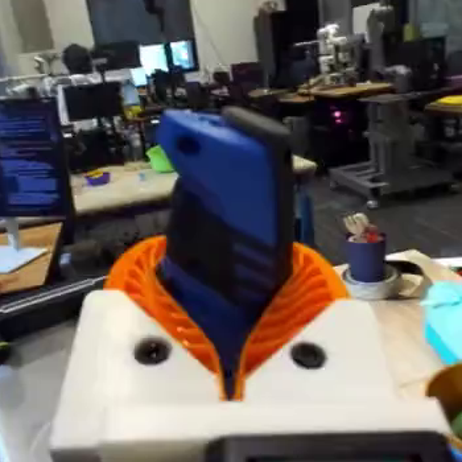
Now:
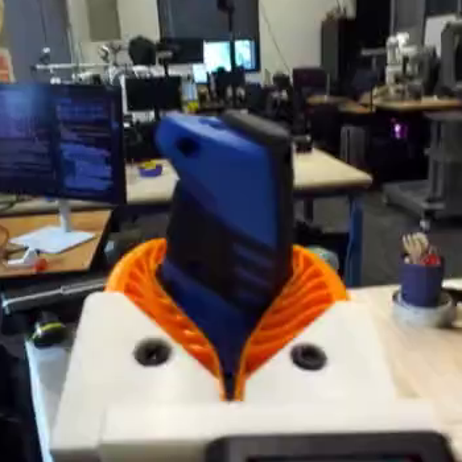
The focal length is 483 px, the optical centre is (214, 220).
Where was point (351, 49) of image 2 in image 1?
[285, 42]
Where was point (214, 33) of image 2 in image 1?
[148, 36]
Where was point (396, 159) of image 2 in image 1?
[338, 144]
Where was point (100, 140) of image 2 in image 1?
[42, 153]
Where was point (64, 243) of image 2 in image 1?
[15, 261]
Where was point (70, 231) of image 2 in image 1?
[20, 249]
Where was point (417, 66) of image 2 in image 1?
[349, 54]
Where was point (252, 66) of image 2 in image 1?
[191, 66]
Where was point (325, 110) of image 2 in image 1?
[266, 102]
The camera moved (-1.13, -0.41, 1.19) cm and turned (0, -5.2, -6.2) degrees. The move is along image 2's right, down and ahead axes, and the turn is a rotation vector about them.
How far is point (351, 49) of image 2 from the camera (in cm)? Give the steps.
In image 1: (285, 42)
Lens distortion: small
Without the rotation = (285, 42) rotated by (0, 5.2, 6.2) degrees = (350, 50)
Disparity in x = 350 - 351 = -1 px, too small to triangulate
Depth by eye: about 565.4 cm
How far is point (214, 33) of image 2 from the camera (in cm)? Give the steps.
In image 1: (148, 36)
Lens distortion: small
Without the rotation = (148, 36) rotated by (0, 5.2, 6.2) degrees = (212, 34)
Disparity in x = 212 - 214 = -2 px, too small to triangulate
Depth by eye: about 560.1 cm
